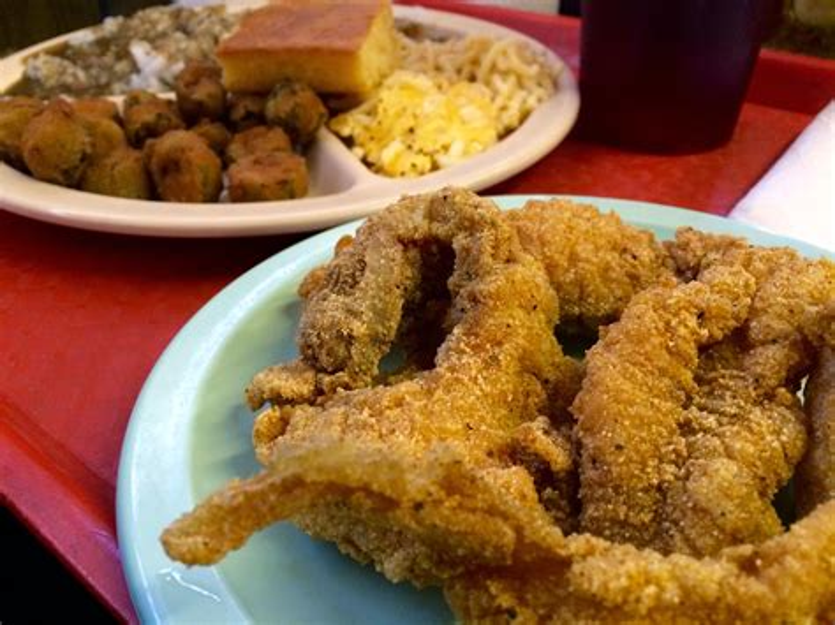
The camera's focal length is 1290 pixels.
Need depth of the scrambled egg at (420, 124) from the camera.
~59.1 cm.
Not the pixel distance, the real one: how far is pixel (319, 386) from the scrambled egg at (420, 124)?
~22.8 cm.
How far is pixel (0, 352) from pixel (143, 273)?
~6.8 cm.
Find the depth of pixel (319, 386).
~39.3 cm.
